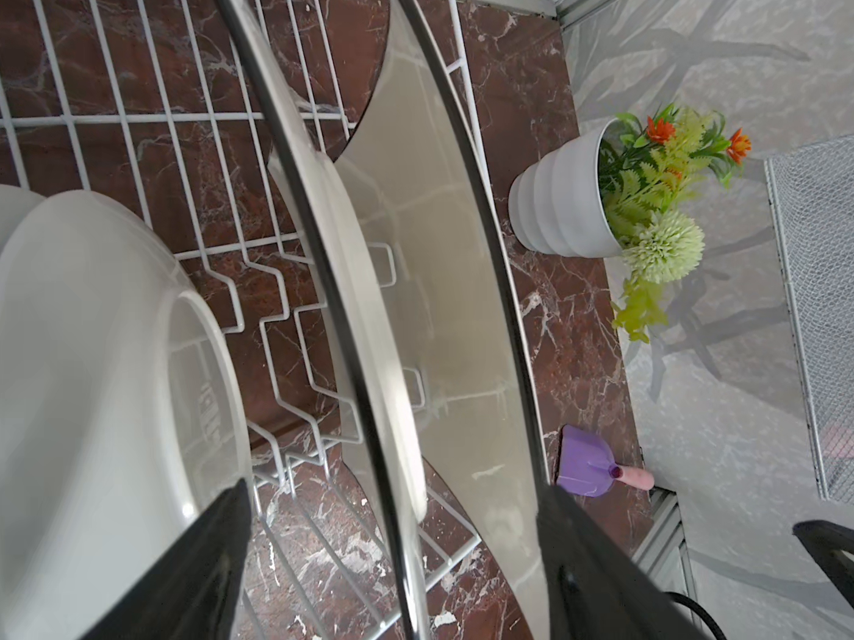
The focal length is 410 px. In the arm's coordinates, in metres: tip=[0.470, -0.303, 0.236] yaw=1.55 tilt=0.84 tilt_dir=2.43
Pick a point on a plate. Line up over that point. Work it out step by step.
Plate: pixel (108, 417)
Where the gripper would land: (390, 512)
Gap right in the picture ≈ -0.053 m
Gap up in the picture ≈ 0.017 m
Picture right, in the arm's axes = (cos(yaw), sin(yaw)) = (cos(1.55), sin(1.55)) = (0.021, 1.000)
Picture up, in the arm's axes = (-sin(yaw), cos(yaw)) = (-1.000, 0.021)
Move = gap right × picture right + gap up × picture up = -0.053 × (0.021, 1.000) + 0.017 × (-1.000, 0.021) = (-0.018, -0.053) m
Target = tip + move = (0.470, -0.303) + (-0.018, -0.053) = (0.452, -0.356) m
Distance to move = √((-0.018)² + (-0.053)²) = 0.056 m
Already lined up (within 0.02 m)? 0.056 ≥ 0.02, so no
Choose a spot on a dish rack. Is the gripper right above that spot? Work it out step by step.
Dish rack: pixel (324, 537)
Where the gripper would land: (390, 512)
Gap right in the picture ≈ 0.099 m, ignoring height (the point only appears left of the landing spot because of the viewpoint)
Gap up in the picture ≈ -0.105 m
Picture right, in the arm's axes = (cos(yaw), sin(yaw)) = (cos(1.55), sin(1.55)) = (0.021, 1.000)
Picture up, in the arm's axes = (-sin(yaw), cos(yaw)) = (-1.000, 0.021)
Move = gap right × picture right + gap up × picture up = 0.099 × (0.021, 1.000) + (-0.105) × (-1.000, 0.021) = (0.107, 0.097) m
Target = tip + move = (0.470, -0.303) + (0.107, 0.097) = (0.577, -0.206) m
Distance to move = √(0.107² + 0.097²) = 0.144 m
Lined up (within 0.02 m)? 0.144 ≥ 0.02, so no
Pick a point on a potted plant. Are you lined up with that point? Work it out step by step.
Potted plant: pixel (641, 166)
Where the gripper would land: (390, 512)
Gap right in the picture ≈ 0.332 m
Gap up in the picture ≈ 0.182 m
Picture right, in the arm's axes = (cos(yaw), sin(yaw)) = (cos(1.55), sin(1.55)) = (0.021, 1.000)
Picture up, in the arm's axes = (-sin(yaw), cos(yaw)) = (-1.000, 0.021)
Move = gap right × picture right + gap up × picture up = 0.332 × (0.021, 1.000) + 0.182 × (-1.000, 0.021) = (-0.175, 0.336) m
Target = tip + move = (0.470, -0.303) + (-0.175, 0.336) = (0.295, 0.033) m
Distance to move = √((-0.175)² + 0.336²) = 0.379 m
Lined up (within 0.02 m)? 0.379 ≥ 0.02, so no
